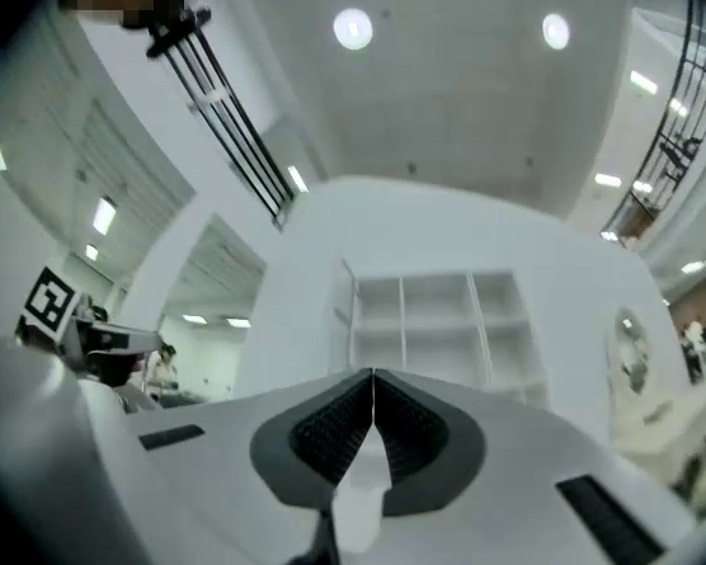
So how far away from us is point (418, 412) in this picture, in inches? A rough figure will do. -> 3 in
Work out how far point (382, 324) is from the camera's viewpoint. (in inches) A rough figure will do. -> 42 in
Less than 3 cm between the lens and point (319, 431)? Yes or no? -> No
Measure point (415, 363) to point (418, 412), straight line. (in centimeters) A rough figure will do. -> 113 cm
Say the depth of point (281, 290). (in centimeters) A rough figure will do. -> 171 cm
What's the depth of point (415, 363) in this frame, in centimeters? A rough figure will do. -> 105 cm
